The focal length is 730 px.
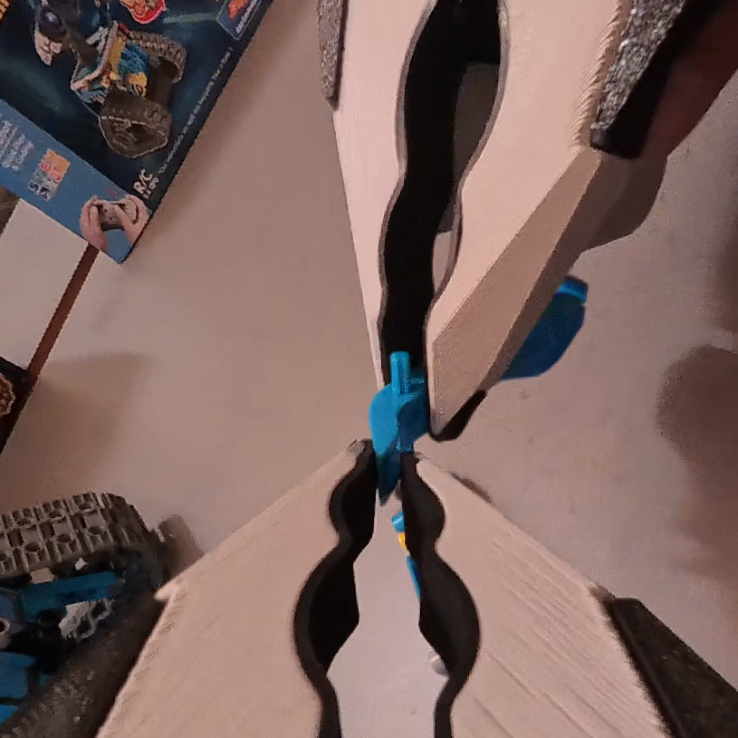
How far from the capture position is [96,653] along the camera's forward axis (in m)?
0.082

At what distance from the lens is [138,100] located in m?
0.469

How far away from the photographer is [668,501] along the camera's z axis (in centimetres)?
20.1

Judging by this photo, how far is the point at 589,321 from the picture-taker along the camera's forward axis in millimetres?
248

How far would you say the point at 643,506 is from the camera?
0.204 metres

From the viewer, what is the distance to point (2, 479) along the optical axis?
0.457 metres
